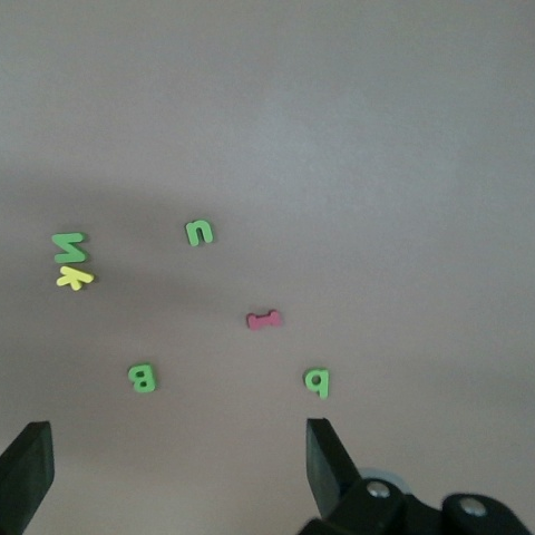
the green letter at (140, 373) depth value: 0.468 m.
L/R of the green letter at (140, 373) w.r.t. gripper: Left.
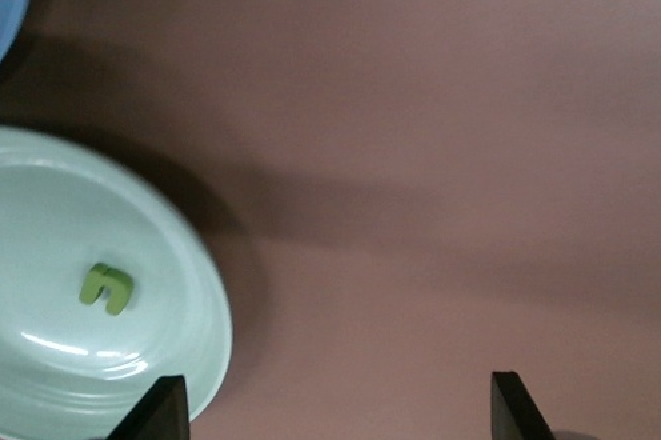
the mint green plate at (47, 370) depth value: 0.298 m.
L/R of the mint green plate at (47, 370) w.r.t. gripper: Left.
